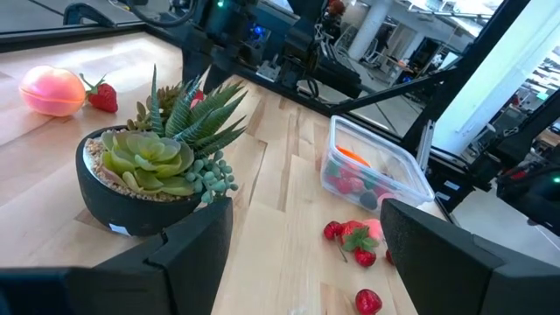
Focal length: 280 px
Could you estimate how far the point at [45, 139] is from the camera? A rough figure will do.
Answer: Approx. 27 cm
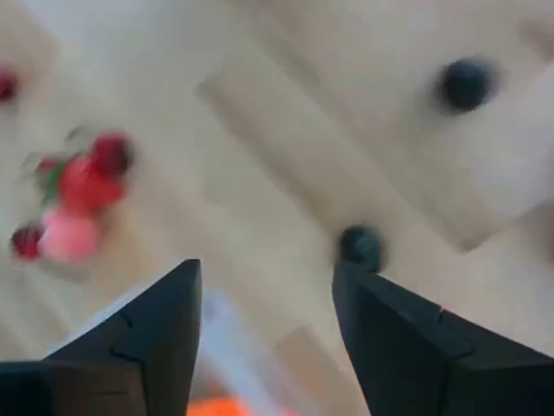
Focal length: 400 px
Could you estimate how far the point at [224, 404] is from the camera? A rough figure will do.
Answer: Approx. 24 cm
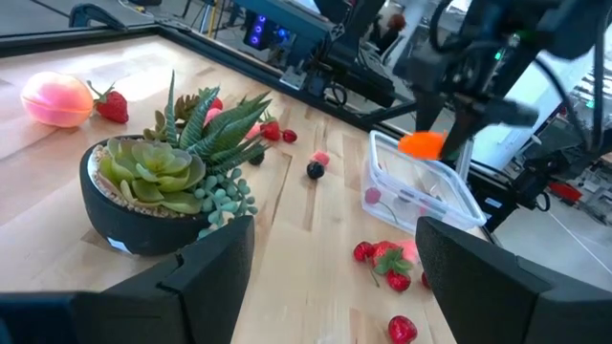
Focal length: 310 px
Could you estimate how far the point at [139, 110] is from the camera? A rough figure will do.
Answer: Approx. 38 cm
